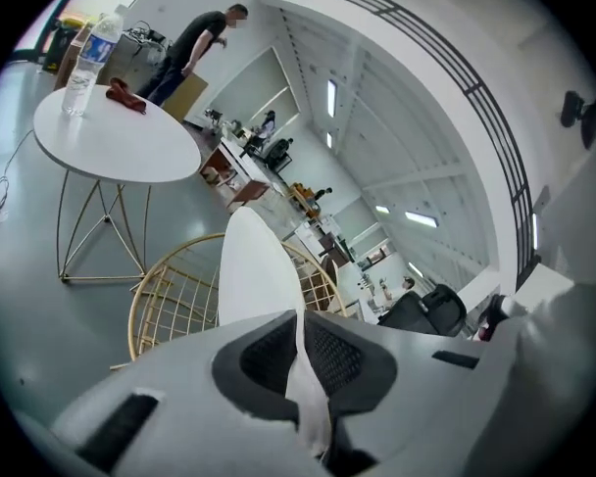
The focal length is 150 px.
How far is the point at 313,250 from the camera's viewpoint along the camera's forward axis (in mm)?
1491

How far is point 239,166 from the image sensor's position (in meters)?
1.333

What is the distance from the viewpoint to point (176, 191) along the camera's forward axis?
1.018 metres

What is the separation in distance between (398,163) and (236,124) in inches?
170.84

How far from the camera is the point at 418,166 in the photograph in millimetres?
2076

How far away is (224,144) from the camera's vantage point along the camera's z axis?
1.290m

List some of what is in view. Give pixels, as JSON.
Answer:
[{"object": "cushion", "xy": [254, 273]}, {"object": "chair", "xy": [171, 283]}]

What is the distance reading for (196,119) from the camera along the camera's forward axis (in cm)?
235.4

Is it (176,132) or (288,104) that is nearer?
(176,132)

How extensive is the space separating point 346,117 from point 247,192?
329.1 cm

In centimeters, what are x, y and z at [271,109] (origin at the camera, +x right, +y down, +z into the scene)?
(-87.0, -419.9, 384.5)

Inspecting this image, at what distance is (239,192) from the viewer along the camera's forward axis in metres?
1.396

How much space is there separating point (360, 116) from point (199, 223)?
141.97 inches

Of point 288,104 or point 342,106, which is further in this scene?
point 288,104

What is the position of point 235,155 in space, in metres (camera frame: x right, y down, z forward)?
(-0.628, -0.844, 1.315)

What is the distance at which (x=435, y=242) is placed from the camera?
2.963 meters

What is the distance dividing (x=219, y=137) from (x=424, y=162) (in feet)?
13.231

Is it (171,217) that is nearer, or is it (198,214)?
(171,217)
